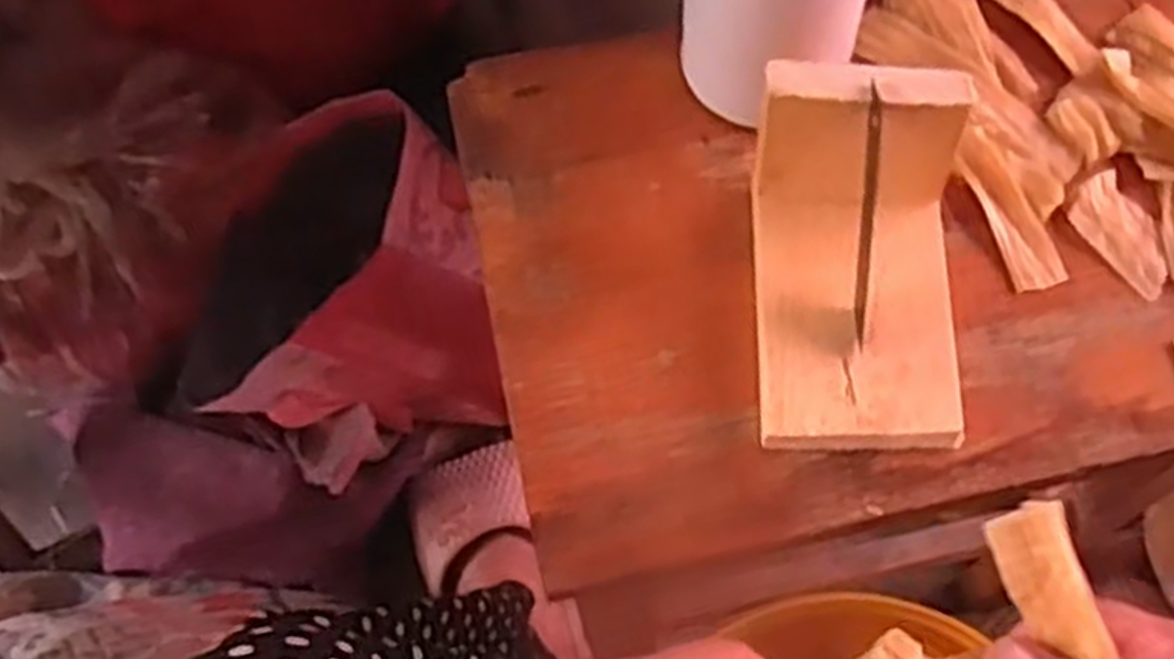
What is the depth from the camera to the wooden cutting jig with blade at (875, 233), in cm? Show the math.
Edge pixels: (863, 64), (856, 451)
Physical size across the view: about 14.2 cm
Size in the image = sqrt((863 - 856)^2 + (451 - 64)^2) = 387 px
Focal length: about 1140 px
Depth = focal length * physical size / size in the image = 1140 * 14.2 / 387 = 41.8 cm
